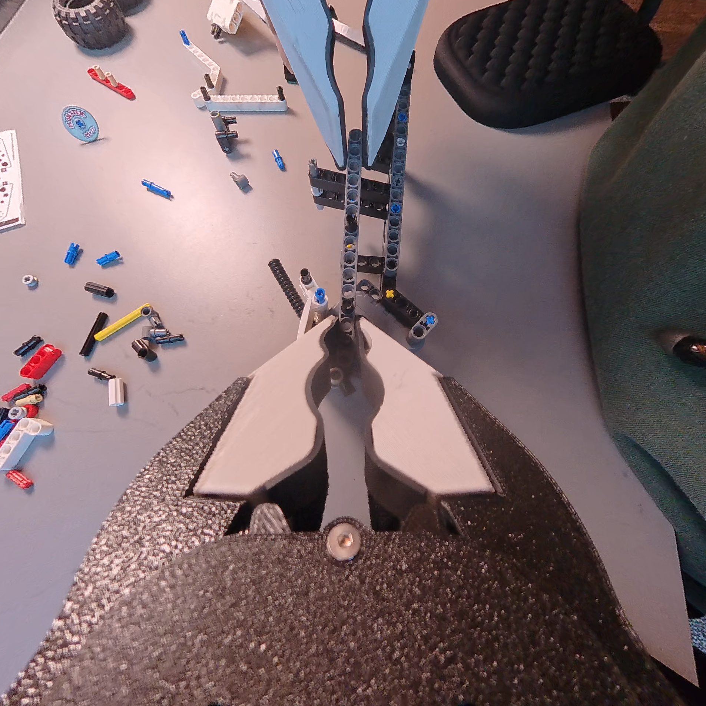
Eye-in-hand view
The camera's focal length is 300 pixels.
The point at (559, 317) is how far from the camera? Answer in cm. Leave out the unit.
20.3
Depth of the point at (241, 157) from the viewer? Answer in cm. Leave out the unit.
24.7
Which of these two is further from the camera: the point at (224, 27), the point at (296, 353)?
point at (224, 27)
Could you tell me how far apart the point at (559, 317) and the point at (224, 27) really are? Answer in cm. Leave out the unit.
38.5
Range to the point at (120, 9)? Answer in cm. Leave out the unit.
28.1
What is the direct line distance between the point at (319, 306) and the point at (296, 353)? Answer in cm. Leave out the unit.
5.0
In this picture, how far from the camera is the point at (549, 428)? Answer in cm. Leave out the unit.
18.2
